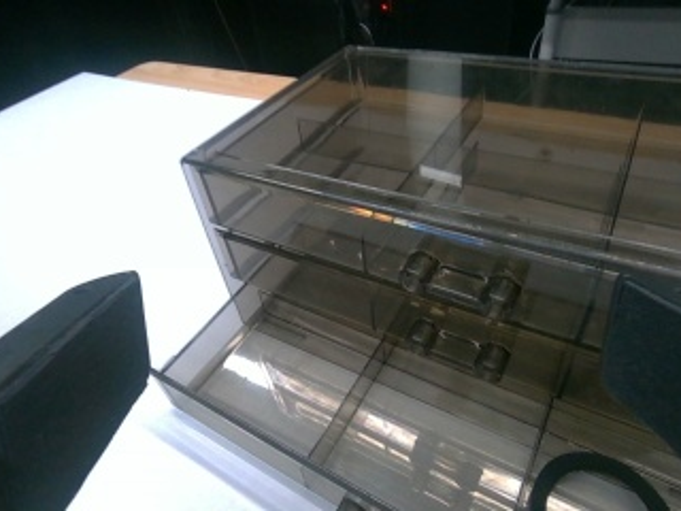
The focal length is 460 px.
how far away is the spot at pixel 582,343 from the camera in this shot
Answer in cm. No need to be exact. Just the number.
14
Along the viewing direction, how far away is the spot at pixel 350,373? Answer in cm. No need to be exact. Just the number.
22
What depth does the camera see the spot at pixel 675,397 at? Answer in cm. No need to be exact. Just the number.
7
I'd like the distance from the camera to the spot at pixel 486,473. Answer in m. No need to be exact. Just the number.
0.18
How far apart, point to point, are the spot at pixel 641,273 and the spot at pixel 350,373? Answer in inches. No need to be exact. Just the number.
5
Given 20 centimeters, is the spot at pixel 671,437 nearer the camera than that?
yes
